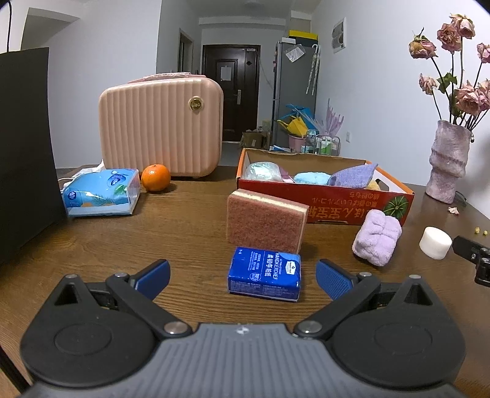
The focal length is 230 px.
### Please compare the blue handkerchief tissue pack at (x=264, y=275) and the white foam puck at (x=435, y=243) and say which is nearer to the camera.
the blue handkerchief tissue pack

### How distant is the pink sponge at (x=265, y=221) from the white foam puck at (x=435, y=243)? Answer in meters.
0.28 metres

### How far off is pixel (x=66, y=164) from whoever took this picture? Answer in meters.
2.68 metres

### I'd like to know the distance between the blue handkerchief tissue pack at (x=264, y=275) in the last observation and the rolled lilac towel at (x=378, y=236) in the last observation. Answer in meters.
0.16 metres

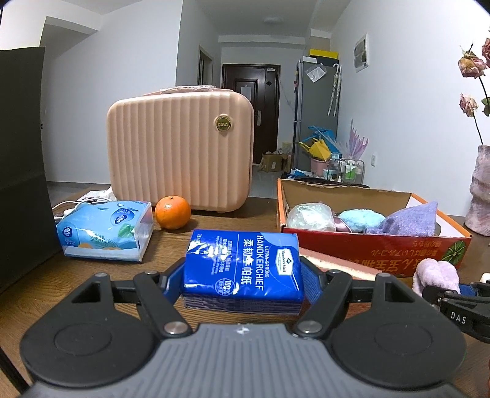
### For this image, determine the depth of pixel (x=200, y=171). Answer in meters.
0.41 metres

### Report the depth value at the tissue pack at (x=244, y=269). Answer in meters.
0.13 metres

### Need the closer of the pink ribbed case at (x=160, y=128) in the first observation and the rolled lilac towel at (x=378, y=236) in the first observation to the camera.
the rolled lilac towel

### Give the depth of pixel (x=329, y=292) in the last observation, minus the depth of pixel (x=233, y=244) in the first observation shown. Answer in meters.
-0.23 metres

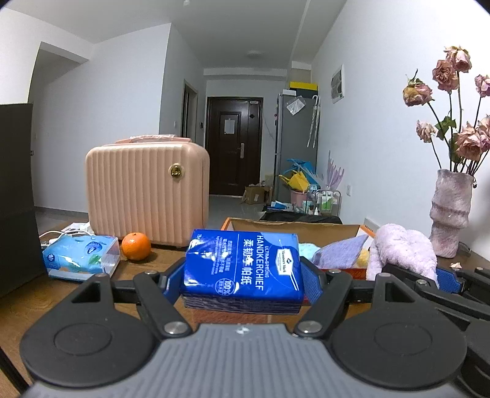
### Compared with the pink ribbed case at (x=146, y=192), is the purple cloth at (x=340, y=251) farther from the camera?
no

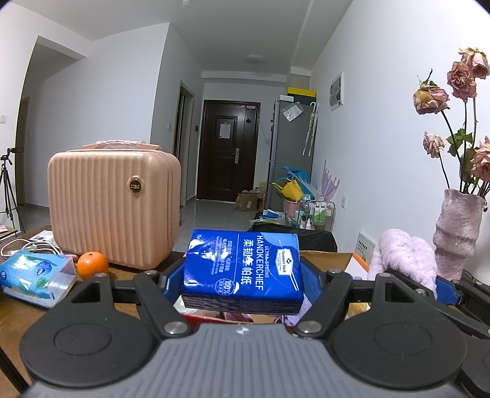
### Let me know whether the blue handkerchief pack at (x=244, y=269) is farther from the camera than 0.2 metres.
no

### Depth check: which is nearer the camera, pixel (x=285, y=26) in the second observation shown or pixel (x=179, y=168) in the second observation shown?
pixel (x=179, y=168) in the second observation shown

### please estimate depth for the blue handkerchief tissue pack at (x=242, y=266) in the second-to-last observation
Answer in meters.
0.13 metres

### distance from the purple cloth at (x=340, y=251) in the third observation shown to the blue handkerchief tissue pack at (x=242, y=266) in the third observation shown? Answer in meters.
0.24 metres

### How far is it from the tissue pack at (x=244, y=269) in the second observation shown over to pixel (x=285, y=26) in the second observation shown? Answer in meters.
4.31 metres

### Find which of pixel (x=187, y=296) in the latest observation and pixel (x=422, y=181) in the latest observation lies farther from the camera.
pixel (x=422, y=181) in the latest observation

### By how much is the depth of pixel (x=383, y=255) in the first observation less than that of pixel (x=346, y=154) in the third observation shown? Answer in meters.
1.60 metres

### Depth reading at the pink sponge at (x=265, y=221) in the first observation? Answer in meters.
0.27 metres

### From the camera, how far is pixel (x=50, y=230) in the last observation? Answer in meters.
0.51 metres

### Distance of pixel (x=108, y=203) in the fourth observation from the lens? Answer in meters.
0.38 metres

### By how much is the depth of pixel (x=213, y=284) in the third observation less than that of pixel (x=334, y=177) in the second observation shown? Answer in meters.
1.95 metres

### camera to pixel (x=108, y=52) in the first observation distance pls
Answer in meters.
2.03 metres

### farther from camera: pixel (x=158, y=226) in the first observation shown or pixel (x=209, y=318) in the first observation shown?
pixel (x=158, y=226) in the first observation shown

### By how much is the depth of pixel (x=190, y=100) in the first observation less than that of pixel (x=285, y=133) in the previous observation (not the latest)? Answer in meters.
2.44 metres

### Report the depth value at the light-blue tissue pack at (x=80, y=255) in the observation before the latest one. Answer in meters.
0.31 metres

